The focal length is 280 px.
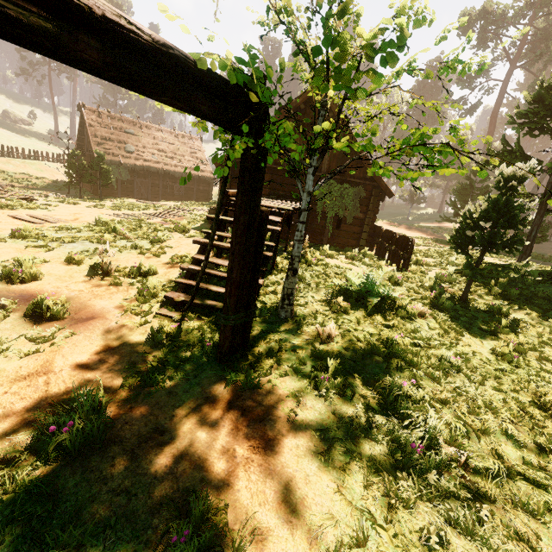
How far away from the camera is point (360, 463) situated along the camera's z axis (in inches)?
106

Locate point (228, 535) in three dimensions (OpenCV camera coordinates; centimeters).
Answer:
(-35, 189, 202)

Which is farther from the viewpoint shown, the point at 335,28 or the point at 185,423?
the point at 335,28

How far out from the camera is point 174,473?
2447 millimetres

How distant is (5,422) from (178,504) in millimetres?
2119

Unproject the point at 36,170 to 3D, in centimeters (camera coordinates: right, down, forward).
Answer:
(-2668, -1178, 3077)

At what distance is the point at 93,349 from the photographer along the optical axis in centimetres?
413

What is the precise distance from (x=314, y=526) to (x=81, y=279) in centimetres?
655

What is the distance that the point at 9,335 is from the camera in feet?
13.6

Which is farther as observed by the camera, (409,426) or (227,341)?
(227,341)

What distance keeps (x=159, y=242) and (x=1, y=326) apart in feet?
17.4

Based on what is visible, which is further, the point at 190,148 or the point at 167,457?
the point at 190,148

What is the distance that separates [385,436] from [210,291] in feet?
12.4

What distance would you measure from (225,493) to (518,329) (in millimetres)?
7341

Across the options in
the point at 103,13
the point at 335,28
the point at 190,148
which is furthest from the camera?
the point at 190,148

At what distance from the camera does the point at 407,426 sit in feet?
10.3

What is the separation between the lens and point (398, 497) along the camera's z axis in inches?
94.1

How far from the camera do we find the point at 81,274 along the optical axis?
646 cm

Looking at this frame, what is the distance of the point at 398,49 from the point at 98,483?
4672 millimetres

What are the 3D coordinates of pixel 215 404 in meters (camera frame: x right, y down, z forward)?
(-0.72, 1.53, 3.28)

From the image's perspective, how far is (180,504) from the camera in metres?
2.22

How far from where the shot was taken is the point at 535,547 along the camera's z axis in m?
2.21

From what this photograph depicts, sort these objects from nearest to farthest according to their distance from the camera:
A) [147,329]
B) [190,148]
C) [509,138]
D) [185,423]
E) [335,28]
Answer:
[185,423] → [335,28] → [147,329] → [190,148] → [509,138]
